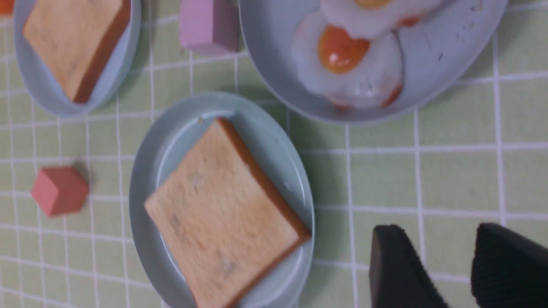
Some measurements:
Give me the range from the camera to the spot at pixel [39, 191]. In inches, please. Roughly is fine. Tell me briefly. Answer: Relative to the camera, the spot at pixel [39, 191] sits at a depth of 16 inches.
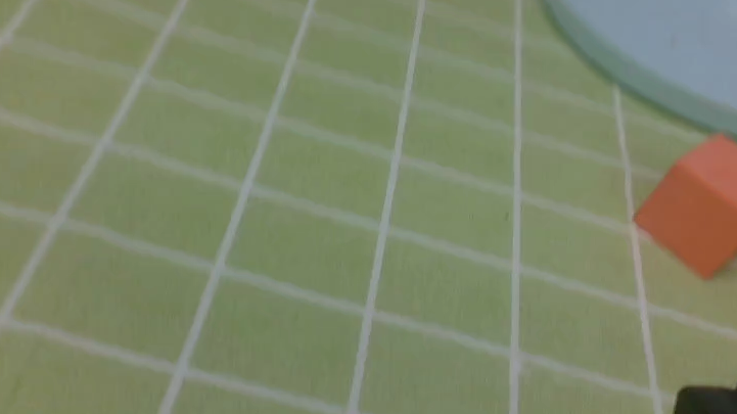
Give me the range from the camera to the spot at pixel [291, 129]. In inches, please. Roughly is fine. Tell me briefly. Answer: Relative to the camera, the spot at pixel [291, 129] sits at a depth of 15 inches.
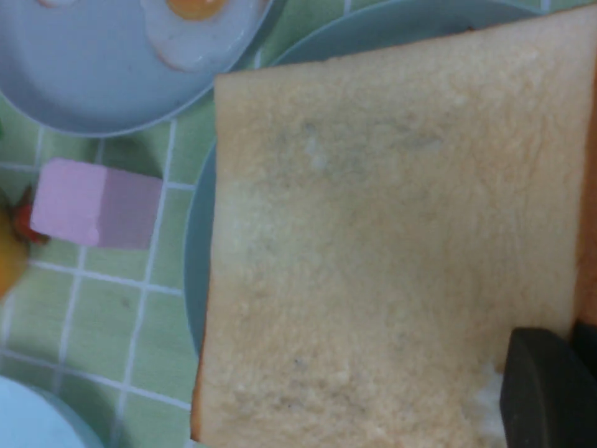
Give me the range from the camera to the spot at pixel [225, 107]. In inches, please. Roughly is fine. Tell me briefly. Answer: Relative to the camera, the spot at pixel [225, 107] sits at a depth of 6 inches.
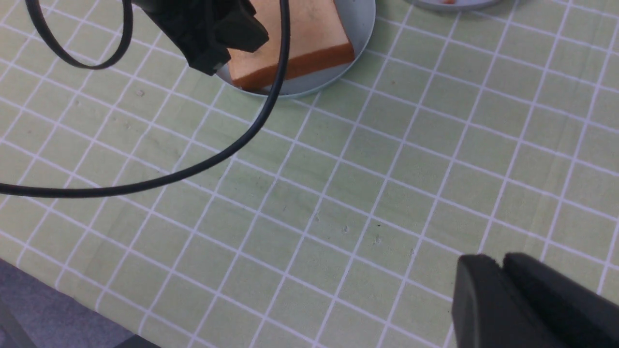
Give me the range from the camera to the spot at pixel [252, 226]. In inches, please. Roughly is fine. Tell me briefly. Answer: Relative to the camera, the spot at pixel [252, 226] sits at a depth of 16 inches.
